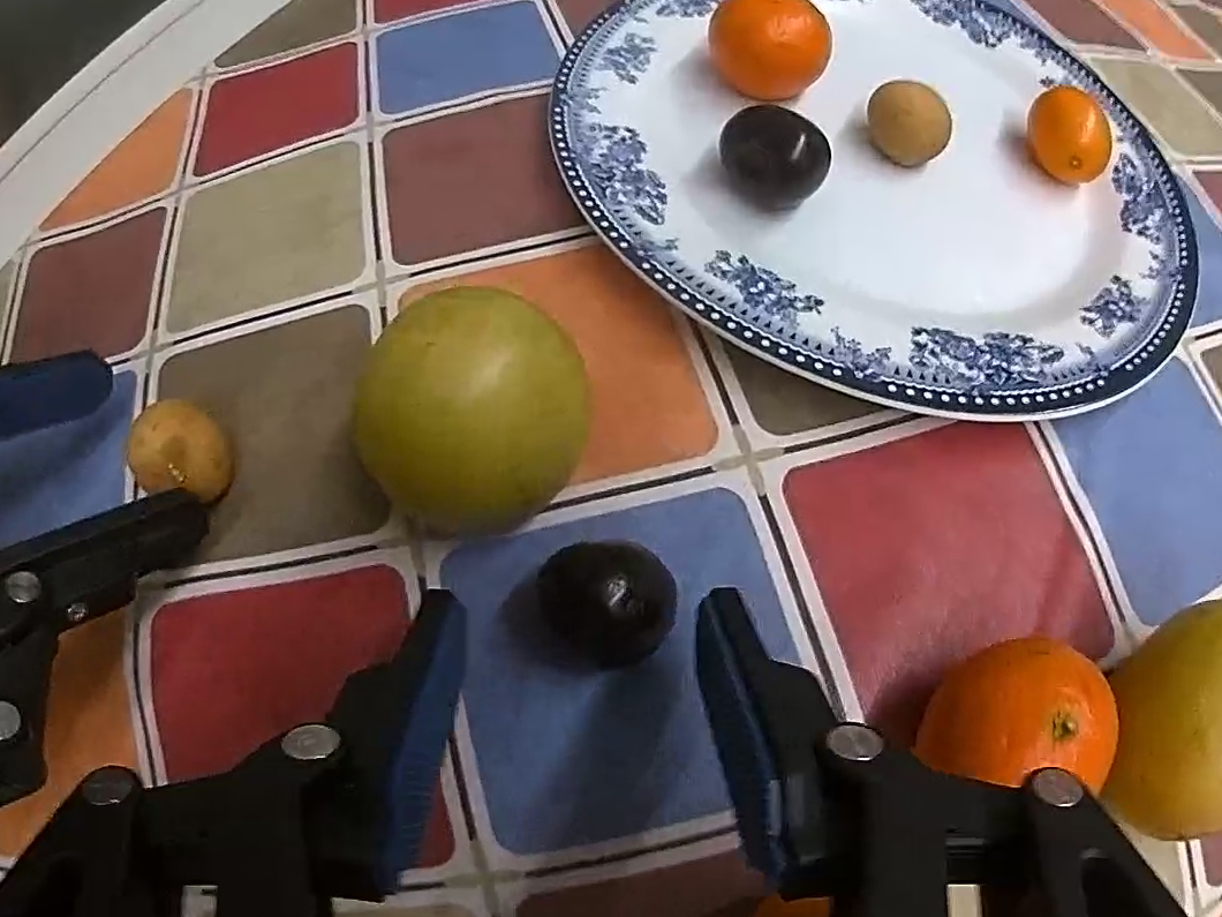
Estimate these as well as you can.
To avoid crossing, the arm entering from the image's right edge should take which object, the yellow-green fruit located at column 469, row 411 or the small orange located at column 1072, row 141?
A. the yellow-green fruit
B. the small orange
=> B
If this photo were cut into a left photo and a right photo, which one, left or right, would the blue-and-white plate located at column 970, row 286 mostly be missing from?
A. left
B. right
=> A
